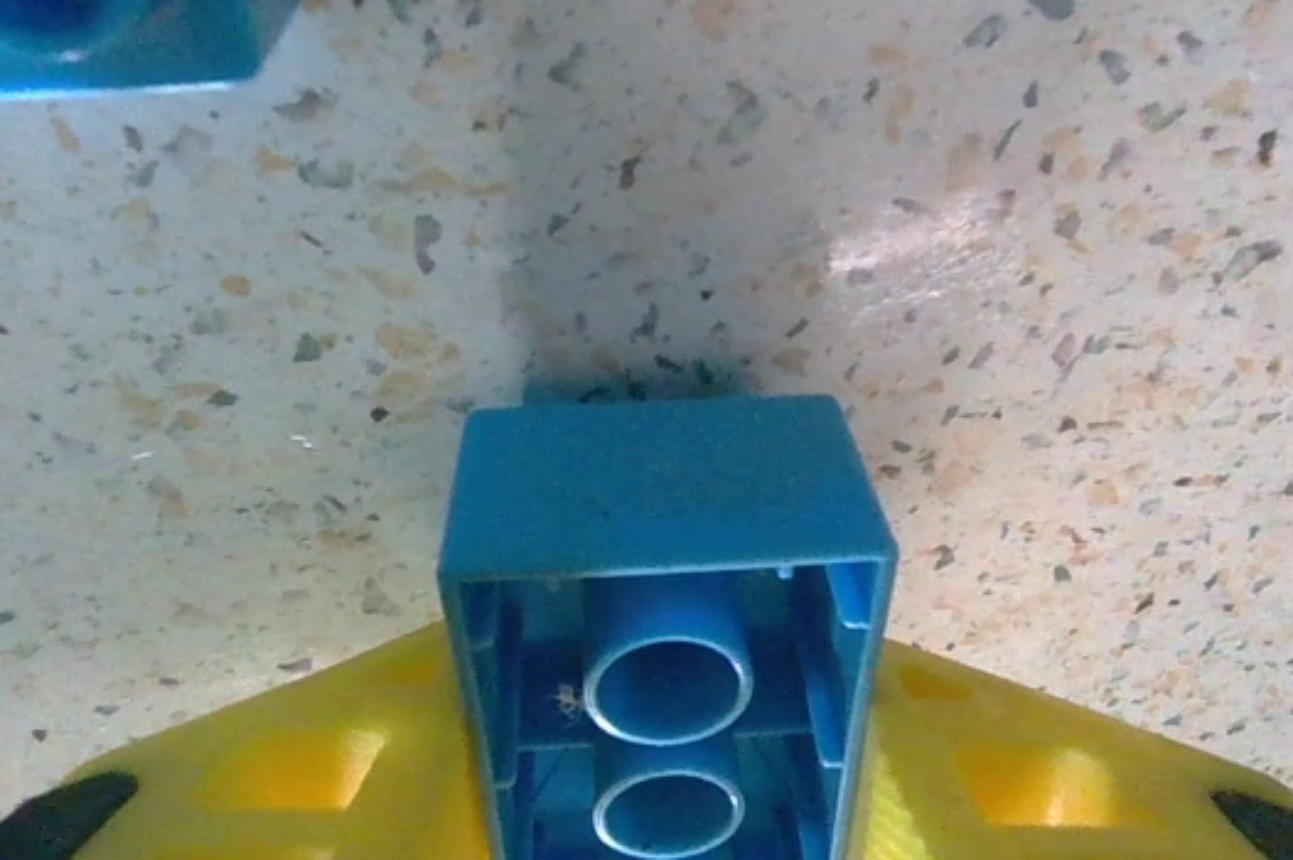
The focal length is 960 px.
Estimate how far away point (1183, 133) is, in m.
0.09
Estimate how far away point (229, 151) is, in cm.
7.1
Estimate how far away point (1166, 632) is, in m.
0.12
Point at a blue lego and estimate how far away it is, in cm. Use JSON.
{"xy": [647, 812], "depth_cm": 8.7}
